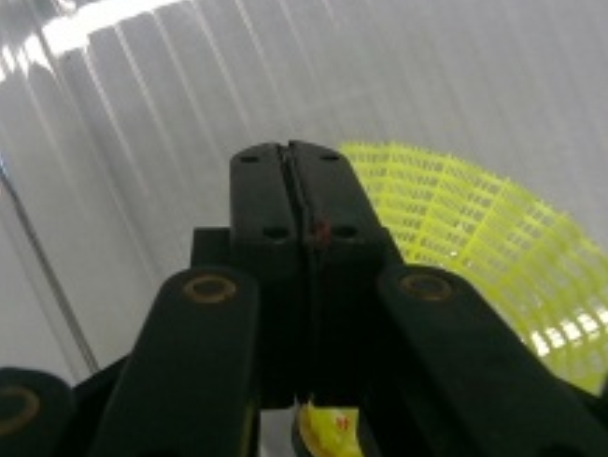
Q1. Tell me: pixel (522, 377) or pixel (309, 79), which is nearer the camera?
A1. Pixel (522, 377)

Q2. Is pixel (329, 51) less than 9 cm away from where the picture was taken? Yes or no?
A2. No

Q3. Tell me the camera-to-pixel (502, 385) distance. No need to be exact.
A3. 6 cm

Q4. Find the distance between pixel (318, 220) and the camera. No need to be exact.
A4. 9 cm

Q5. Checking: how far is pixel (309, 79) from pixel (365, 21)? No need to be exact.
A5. 2 cm

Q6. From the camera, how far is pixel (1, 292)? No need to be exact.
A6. 15 cm

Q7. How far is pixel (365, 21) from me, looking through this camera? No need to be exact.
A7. 16 cm

